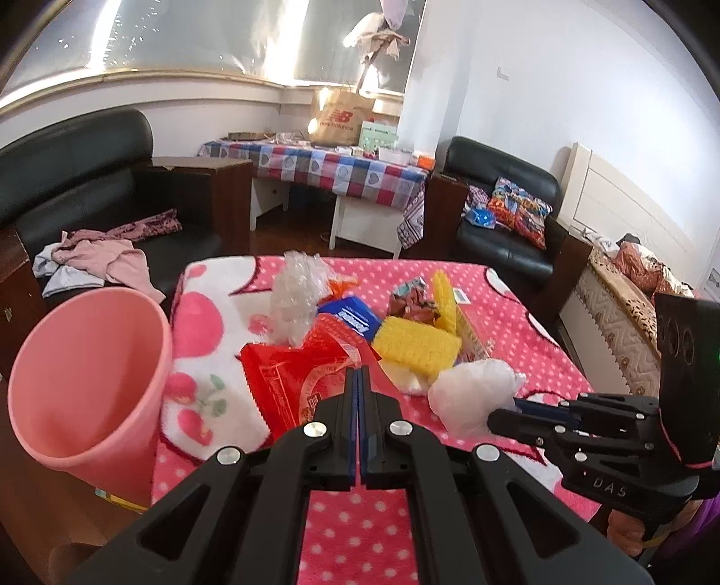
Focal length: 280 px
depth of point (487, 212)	119.8 cm
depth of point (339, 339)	14.7 cm
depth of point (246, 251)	92.7 cm
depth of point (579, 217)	136.2 cm
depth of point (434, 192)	111.3 cm
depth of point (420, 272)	42.7 cm
